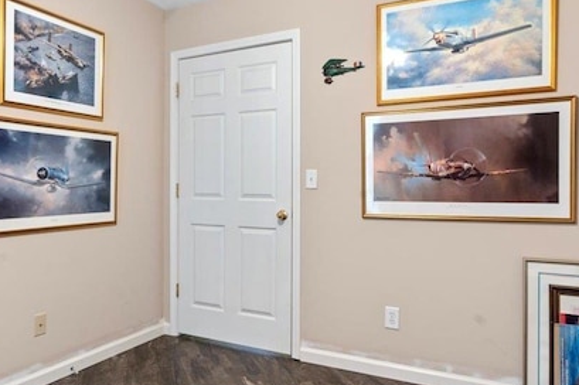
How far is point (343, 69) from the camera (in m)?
2.87
